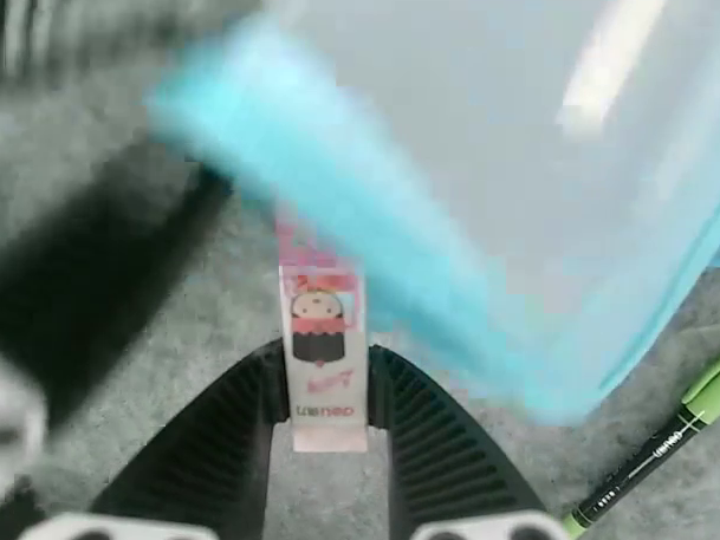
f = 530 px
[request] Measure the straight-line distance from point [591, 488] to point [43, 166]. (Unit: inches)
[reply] Around 10.7 in, point to point.
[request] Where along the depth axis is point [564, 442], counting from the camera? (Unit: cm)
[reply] Around 24.2 cm.
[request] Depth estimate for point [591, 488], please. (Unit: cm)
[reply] Its depth is about 25.2 cm.
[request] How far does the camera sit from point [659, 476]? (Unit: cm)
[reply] It's about 24.8 cm away.
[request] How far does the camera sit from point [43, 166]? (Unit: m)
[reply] Depth: 0.194 m.
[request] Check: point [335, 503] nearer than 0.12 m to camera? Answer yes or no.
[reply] No
